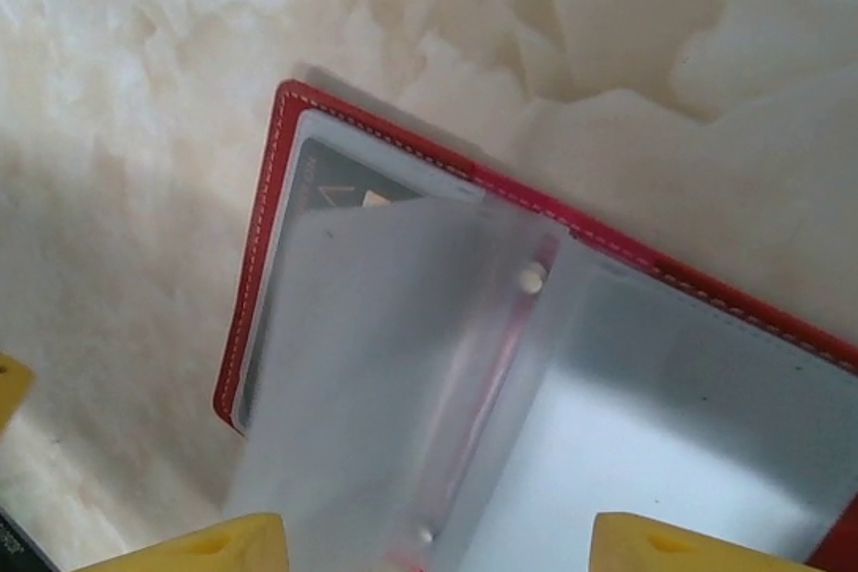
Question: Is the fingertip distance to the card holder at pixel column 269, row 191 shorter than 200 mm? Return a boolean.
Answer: True

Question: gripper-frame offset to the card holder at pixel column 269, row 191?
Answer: Left: 46 mm, up: 27 mm, forward: 100 mm

